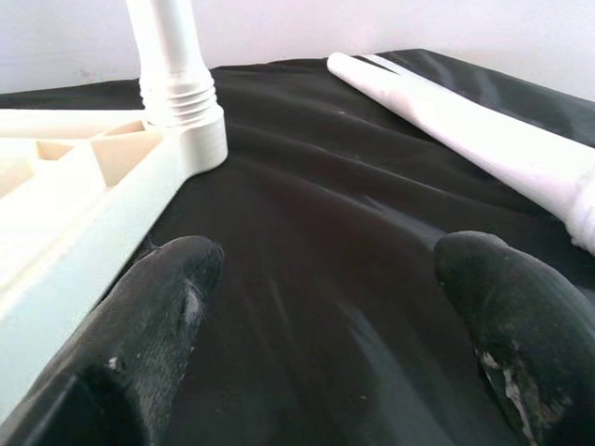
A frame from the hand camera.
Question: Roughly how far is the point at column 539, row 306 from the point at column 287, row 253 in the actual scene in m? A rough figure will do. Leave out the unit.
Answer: 0.13

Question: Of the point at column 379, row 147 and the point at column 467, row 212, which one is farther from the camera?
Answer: point at column 379, row 147

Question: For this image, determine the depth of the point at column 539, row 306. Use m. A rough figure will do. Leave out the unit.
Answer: 0.07

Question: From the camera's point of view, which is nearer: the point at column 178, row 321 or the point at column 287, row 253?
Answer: point at column 178, row 321

